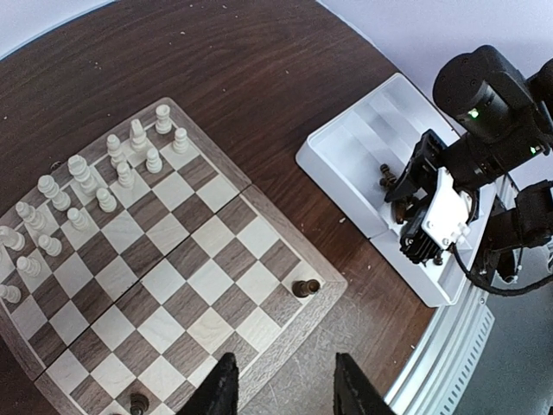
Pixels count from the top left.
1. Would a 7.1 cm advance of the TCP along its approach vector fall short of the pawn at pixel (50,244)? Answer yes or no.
Yes.
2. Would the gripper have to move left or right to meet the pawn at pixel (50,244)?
Left for the pawn at pixel (50,244).
